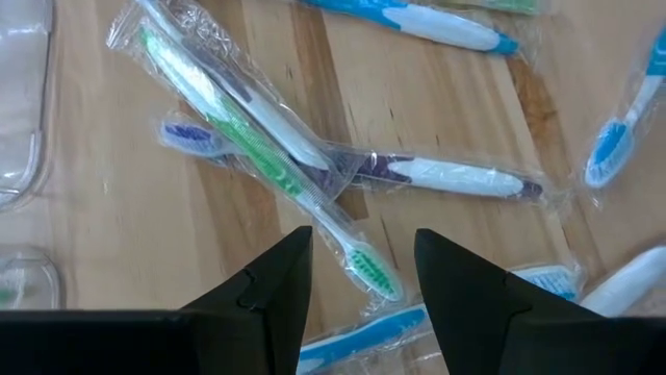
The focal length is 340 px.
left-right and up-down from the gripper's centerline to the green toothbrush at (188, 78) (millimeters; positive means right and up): (-82, 51)
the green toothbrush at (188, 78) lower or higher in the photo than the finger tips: higher
